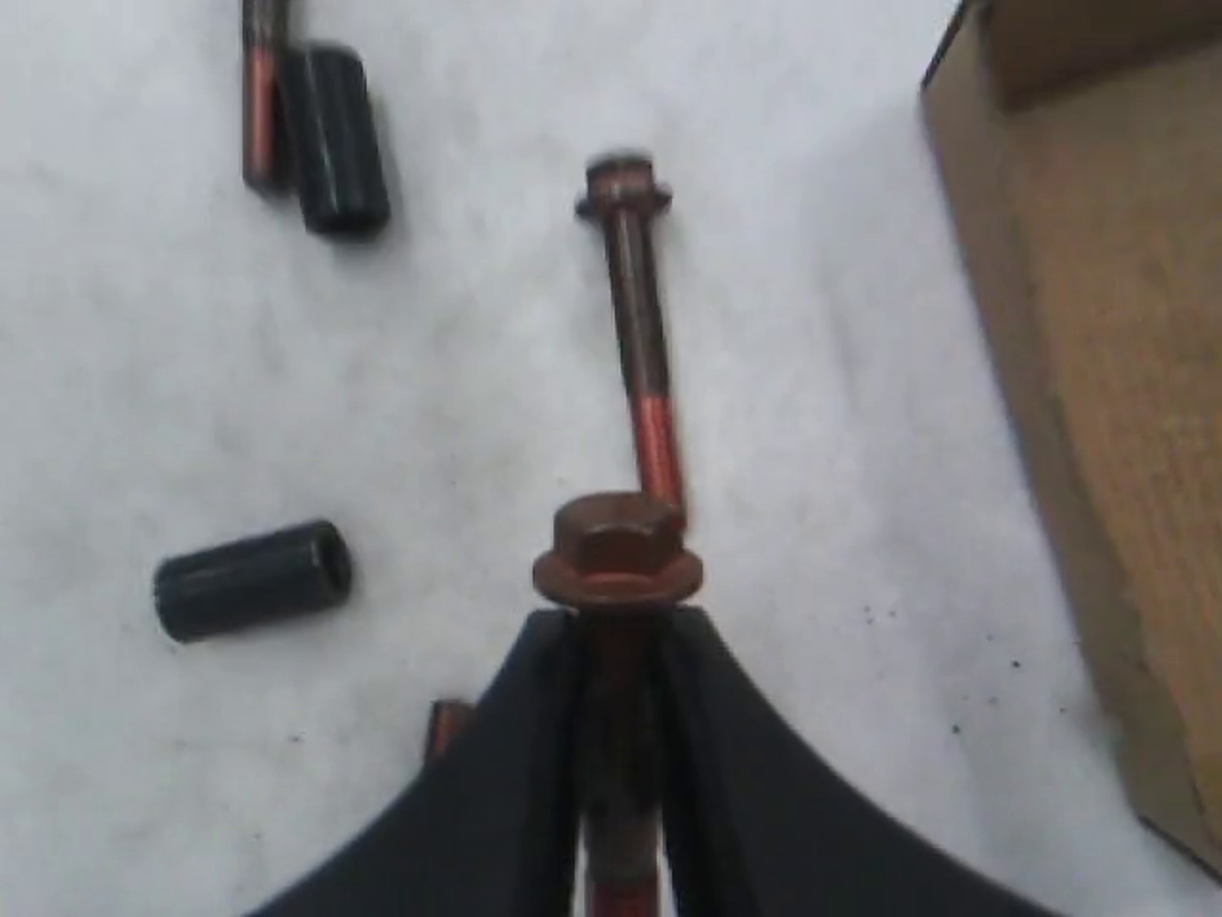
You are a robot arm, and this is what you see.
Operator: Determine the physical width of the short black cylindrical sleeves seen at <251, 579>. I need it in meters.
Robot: approx. 0.018 m
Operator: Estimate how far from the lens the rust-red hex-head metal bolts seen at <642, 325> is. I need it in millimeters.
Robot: approx. 191 mm
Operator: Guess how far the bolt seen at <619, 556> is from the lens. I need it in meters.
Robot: approx. 0.102 m
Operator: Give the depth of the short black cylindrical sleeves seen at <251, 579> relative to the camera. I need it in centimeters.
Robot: approx. 18.9 cm
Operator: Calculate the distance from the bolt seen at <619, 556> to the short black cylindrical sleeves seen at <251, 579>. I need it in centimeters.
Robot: approx. 11.5 cm
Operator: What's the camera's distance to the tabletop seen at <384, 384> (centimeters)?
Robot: approx. 20.5 cm
